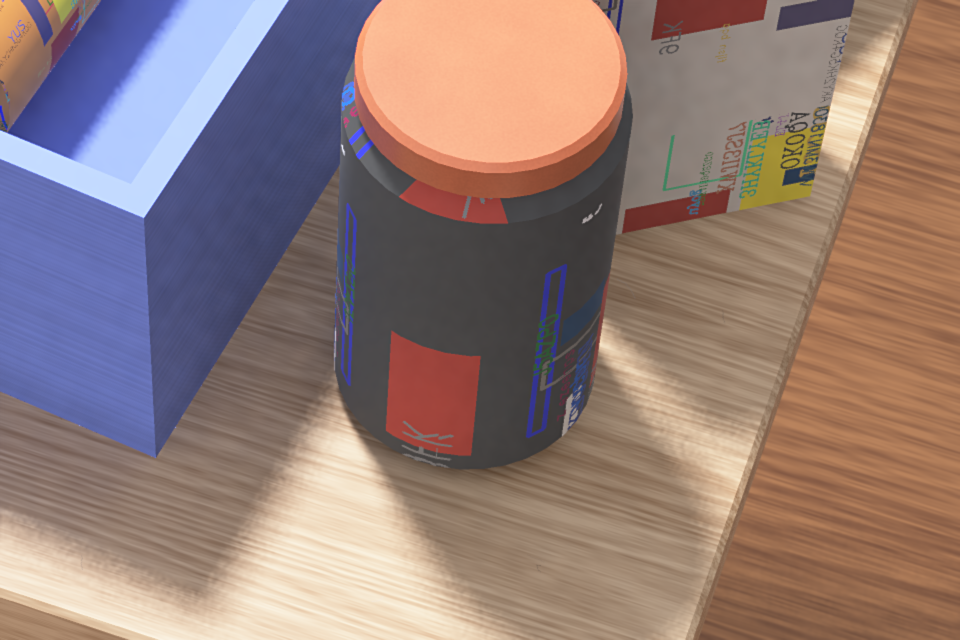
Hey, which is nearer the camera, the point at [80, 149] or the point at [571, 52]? The point at [571, 52]
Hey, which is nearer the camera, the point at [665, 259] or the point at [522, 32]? The point at [522, 32]
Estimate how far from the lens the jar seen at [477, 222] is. 0.87 m
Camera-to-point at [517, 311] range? 0.91 m
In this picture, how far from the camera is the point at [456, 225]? 0.87 m
